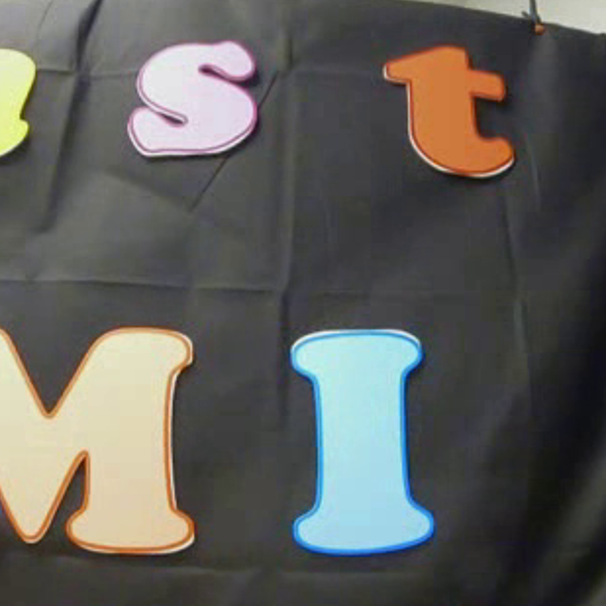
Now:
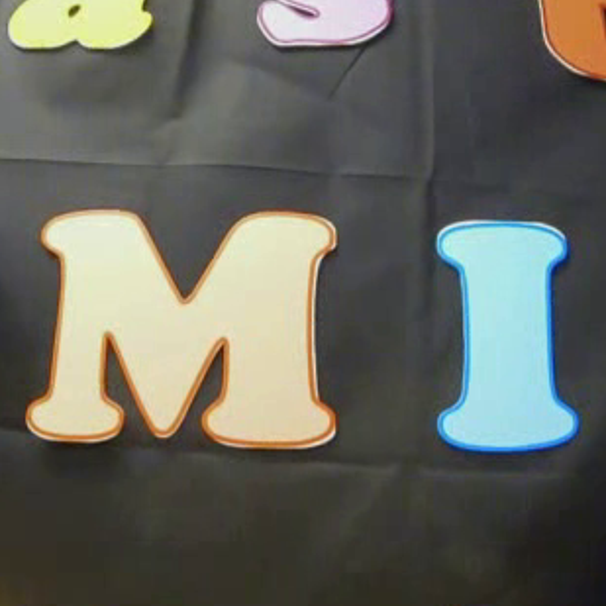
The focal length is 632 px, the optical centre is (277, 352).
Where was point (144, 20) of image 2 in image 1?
[21, 129]
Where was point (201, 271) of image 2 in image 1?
[63, 387]
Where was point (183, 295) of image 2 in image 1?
[47, 410]
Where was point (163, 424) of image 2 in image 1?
[31, 530]
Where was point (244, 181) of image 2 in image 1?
[107, 296]
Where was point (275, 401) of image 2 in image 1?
[135, 510]
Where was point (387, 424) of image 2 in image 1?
[245, 530]
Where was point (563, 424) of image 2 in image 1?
[420, 526]
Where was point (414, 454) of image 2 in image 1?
[272, 557]
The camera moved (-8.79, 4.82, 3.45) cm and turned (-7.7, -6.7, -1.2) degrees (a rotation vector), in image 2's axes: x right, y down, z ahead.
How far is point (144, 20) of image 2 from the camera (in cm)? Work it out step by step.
In image 1: (21, 129)
Lens distortion: too large to triangulate
Estimated depth ≈ 81.8 cm
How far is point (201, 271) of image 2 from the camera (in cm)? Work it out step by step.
In image 1: (63, 387)
Lens distortion: too large to triangulate
Estimated depth ≈ 77.2 cm
